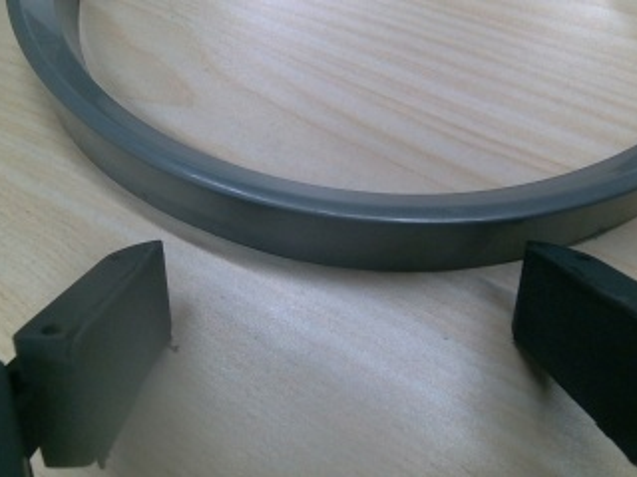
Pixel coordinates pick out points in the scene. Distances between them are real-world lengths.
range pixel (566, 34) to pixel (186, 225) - 14.8 centimetres
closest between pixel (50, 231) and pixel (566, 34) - pixel (50, 231)
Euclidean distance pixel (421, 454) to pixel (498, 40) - 13.8 centimetres
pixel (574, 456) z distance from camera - 9.2 centimetres
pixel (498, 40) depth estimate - 15.4 centimetres
